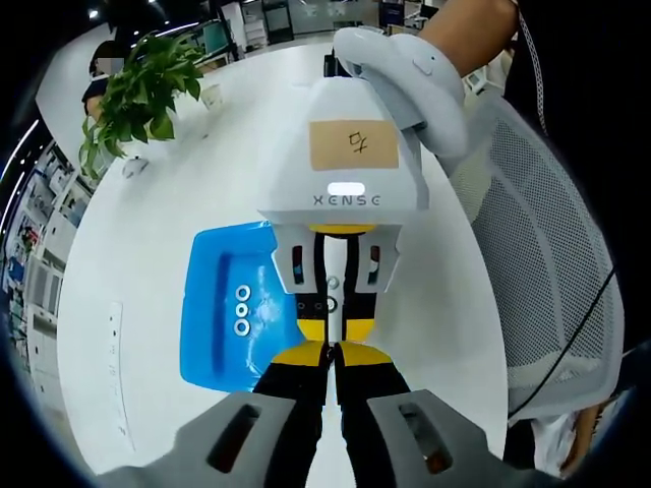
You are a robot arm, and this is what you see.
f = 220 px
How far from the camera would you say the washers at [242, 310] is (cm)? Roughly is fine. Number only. 22
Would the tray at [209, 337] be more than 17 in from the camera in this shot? no
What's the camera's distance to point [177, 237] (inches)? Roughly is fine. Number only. 11
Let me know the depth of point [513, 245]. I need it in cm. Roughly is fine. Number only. 23
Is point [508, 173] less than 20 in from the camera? yes
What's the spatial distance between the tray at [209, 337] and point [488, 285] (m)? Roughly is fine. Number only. 0.34
